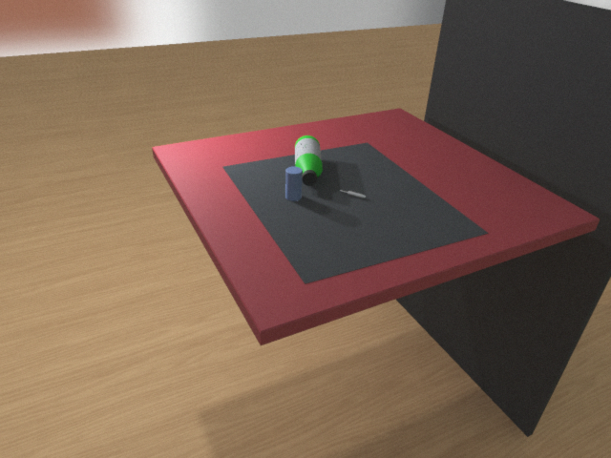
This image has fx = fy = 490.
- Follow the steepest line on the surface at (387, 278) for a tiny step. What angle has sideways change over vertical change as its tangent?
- 90°
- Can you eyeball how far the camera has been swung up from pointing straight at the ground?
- 56°
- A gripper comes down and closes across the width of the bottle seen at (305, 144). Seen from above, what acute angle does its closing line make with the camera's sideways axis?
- 3°
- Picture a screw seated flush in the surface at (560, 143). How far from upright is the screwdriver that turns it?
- 90°
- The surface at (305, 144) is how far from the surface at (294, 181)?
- 15 cm
